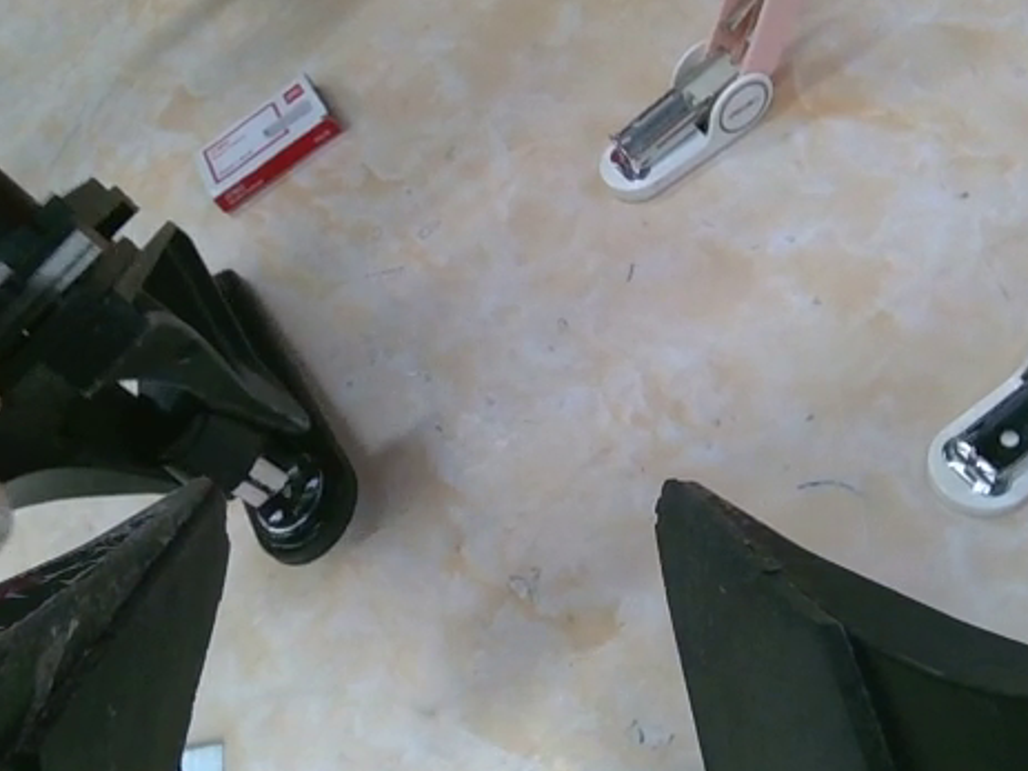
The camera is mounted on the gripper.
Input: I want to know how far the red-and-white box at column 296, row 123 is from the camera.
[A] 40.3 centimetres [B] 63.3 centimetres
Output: [A]
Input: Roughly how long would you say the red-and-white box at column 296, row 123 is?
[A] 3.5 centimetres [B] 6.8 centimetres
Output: [B]
